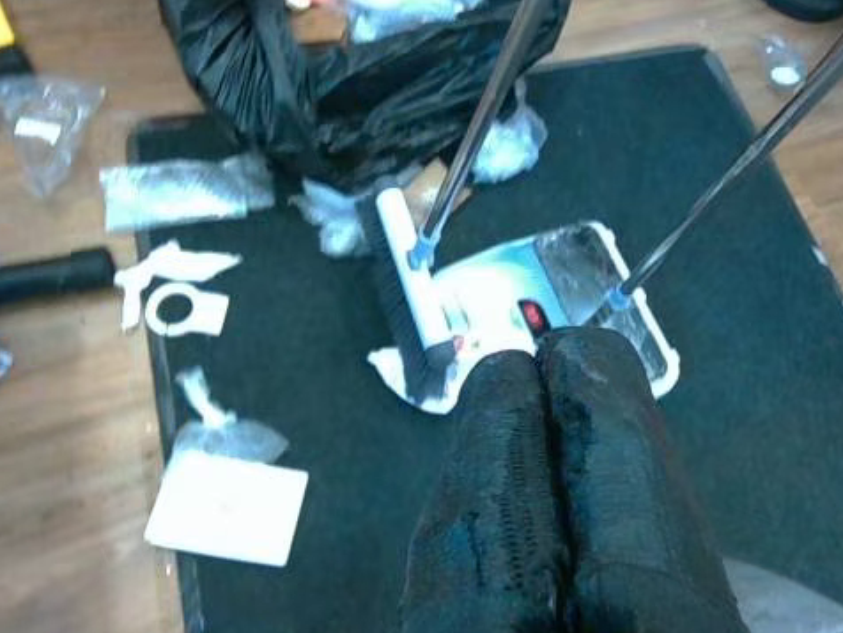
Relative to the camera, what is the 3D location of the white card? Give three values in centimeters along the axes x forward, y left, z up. (75.1, 29.8, -27.0)
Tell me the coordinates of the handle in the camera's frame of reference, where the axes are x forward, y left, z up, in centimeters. (79.7, 47.1, -2.2)
